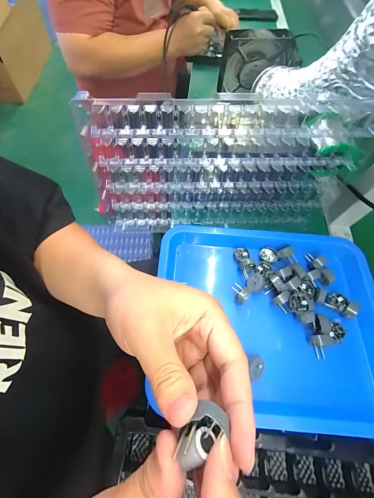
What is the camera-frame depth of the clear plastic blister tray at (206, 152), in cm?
36.4
